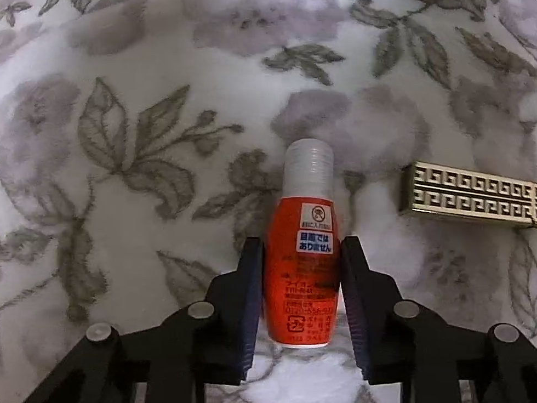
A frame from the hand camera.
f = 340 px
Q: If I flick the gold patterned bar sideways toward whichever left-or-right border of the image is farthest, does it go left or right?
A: left
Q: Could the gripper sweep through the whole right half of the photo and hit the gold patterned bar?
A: yes
